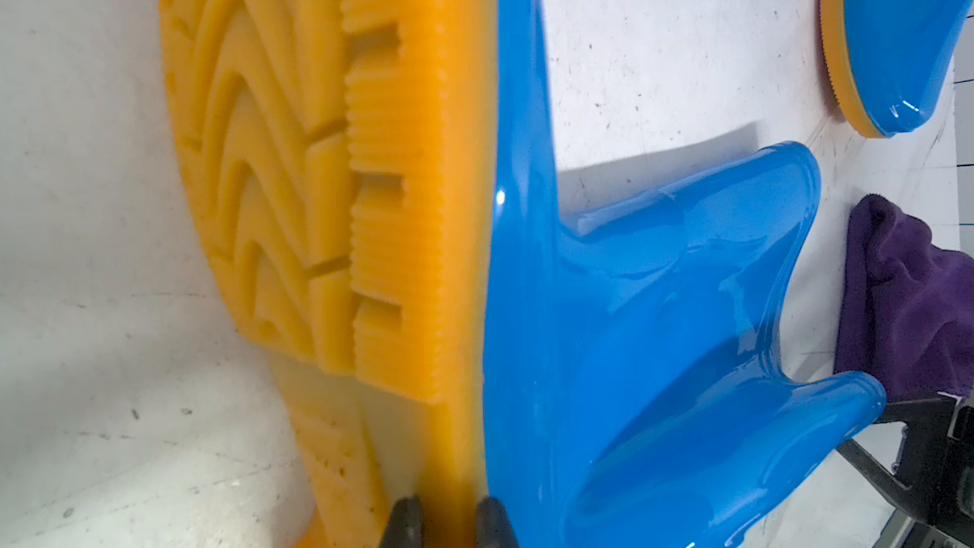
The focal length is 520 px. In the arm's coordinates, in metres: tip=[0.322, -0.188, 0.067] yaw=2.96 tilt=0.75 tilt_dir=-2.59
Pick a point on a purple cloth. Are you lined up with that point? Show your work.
Purple cloth: pixel (917, 319)
Where the gripper would land if lowered vertically: (428, 519)
Error right in the image ≈ 0.378 m
Error up in the image ≈ -0.005 m (measured parallel to the ground, though from here the point appears above the landing spot)
Image right, in the arm's axes = (cos(yaw), sin(yaw)) = (cos(2.96), sin(2.96)) = (-0.984, 0.181)
Image up, in the arm's axes = (-sin(yaw), cos(yaw)) = (-0.181, -0.984)
Move = error right * image right + error up * image up = 0.378 * (-0.984, 0.181) + (-0.005) * (-0.181, -0.984) = (-0.371, 0.073) m
New position = tip + move = (0.322, -0.188) + (-0.371, 0.073) = (-0.049, -0.115) m
Length of the move = sqrt((-0.371)^2 + 0.073^2) = 0.378 m
Lined up (within 0.02 m)? 0.378 >= 0.02, so no
